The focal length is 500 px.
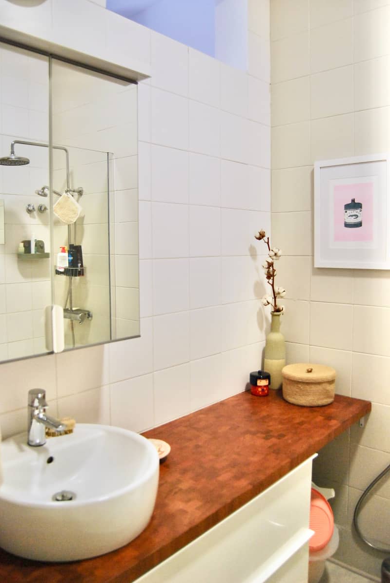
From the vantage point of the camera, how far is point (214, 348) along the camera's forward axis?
194 centimetres

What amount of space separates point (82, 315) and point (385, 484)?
1.42m

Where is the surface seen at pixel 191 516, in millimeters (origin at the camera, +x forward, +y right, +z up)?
(1177, -8, -526)

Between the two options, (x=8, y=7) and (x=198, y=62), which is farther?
(x=198, y=62)

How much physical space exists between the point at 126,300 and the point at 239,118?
1.02m

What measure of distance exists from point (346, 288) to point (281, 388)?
50 centimetres

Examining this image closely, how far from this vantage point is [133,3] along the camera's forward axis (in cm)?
298

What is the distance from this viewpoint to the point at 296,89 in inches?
82.7

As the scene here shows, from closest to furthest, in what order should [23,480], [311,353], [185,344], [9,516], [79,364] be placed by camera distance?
[9,516] < [23,480] < [79,364] < [185,344] < [311,353]

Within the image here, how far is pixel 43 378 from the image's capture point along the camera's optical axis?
4.53 feet

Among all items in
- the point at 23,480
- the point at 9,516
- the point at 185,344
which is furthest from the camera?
the point at 185,344

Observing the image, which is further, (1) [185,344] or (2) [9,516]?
(1) [185,344]

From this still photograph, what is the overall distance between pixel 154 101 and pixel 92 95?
43cm

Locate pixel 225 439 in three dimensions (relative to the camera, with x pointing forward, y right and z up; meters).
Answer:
(1.62, 0.10, -0.48)

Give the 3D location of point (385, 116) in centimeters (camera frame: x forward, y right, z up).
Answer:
(185, 70, 64)

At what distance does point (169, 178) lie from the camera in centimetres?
172

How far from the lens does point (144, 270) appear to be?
165 centimetres

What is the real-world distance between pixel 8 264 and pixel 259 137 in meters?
1.37

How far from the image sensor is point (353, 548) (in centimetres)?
206

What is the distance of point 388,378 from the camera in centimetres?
192

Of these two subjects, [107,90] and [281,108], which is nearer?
[107,90]

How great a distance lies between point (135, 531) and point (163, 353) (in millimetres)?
727

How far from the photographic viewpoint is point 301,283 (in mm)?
2141
